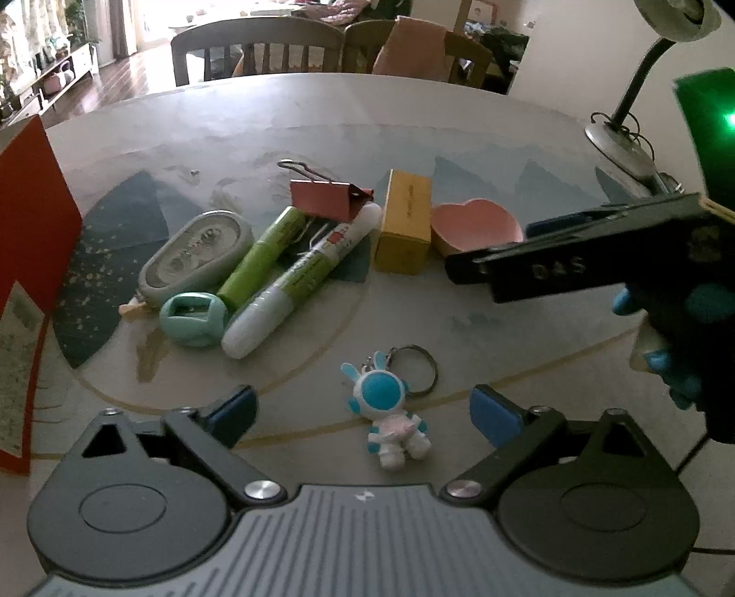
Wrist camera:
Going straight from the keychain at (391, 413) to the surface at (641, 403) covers 8in.
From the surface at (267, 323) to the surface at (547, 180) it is 14in.
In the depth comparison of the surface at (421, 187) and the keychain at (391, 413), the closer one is the keychain at (391, 413).
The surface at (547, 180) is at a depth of 13in.
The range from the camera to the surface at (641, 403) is 8in.
